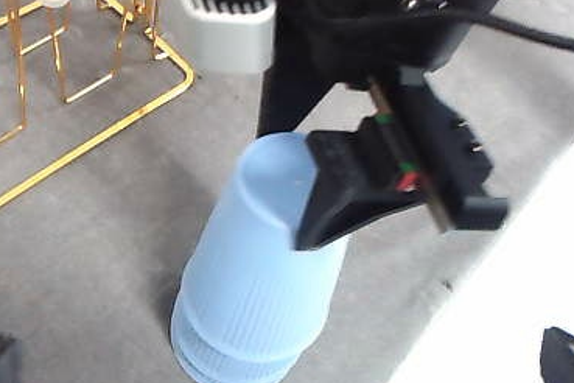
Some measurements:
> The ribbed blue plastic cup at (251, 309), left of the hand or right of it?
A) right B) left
B) left
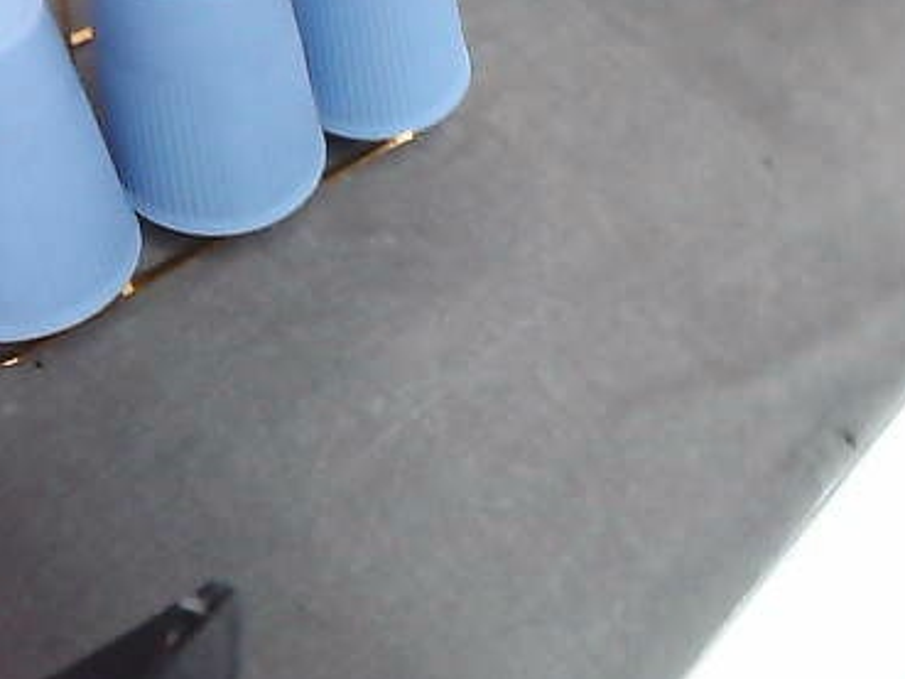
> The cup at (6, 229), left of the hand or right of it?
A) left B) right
A) left
